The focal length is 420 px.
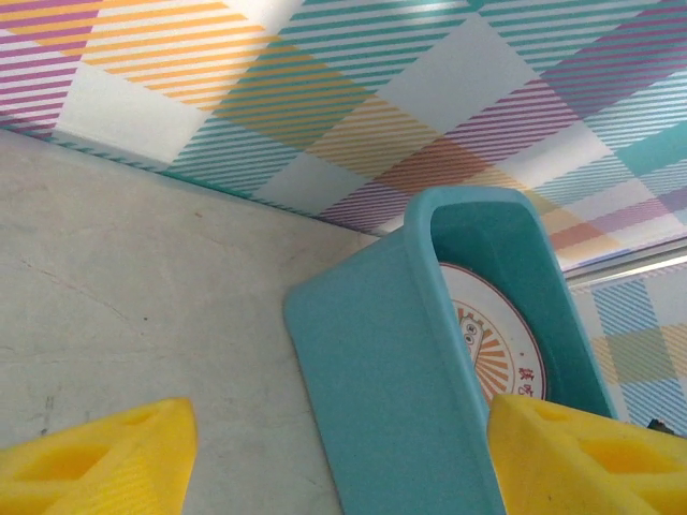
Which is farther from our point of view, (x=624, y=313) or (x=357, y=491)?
(x=624, y=313)

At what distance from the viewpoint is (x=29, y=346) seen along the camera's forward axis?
0.261m

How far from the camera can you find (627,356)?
2.499 ft

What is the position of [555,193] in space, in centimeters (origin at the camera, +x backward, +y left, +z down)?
(-50.1, -26.1, -7.8)

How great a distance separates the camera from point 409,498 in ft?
0.988

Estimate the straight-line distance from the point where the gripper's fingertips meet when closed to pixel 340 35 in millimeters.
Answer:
244

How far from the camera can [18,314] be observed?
26.2 centimetres

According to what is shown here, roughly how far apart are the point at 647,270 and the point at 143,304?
83.2cm

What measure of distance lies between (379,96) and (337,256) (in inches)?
7.90

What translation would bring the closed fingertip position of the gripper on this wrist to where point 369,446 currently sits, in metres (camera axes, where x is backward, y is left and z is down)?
(-0.233, -0.024, 0.111)

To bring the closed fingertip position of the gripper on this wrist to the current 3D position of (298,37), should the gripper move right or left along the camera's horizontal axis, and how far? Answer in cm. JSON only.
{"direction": "left", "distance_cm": 2.5}

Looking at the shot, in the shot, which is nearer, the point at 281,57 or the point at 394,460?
the point at 281,57

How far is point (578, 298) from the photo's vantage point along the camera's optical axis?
839mm

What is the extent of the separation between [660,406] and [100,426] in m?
0.902

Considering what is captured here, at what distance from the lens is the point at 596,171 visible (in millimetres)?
459

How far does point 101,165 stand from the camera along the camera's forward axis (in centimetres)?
33.3

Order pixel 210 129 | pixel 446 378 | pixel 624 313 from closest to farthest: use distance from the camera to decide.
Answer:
pixel 446 378
pixel 210 129
pixel 624 313

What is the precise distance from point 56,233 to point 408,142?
0.286 metres

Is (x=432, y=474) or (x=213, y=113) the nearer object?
(x=432, y=474)

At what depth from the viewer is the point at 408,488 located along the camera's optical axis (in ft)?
0.986

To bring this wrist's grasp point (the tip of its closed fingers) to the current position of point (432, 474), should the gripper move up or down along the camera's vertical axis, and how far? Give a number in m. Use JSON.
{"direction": "down", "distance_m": 0.110}

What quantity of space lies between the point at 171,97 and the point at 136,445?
0.925 ft

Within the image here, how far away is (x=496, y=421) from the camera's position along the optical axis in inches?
3.47

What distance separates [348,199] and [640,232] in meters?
0.509

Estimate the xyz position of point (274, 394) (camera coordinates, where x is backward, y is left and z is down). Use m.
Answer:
(-0.365, 0.055, 0.118)

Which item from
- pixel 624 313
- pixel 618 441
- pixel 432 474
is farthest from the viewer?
pixel 624 313

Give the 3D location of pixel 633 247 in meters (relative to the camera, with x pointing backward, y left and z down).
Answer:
(-0.730, -0.519, -0.020)
